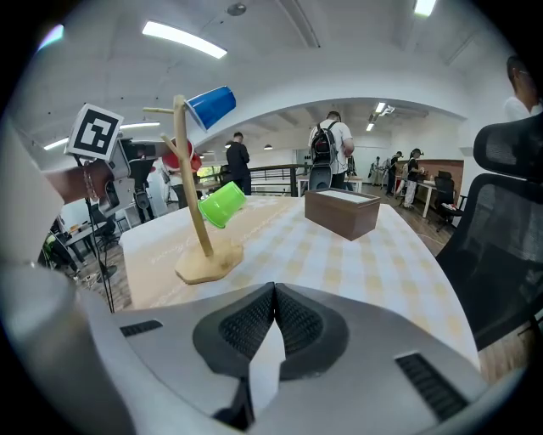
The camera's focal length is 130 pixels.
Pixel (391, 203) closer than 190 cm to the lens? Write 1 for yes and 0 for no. 0
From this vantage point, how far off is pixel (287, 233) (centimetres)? 35.7
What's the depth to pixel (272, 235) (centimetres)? 35.3
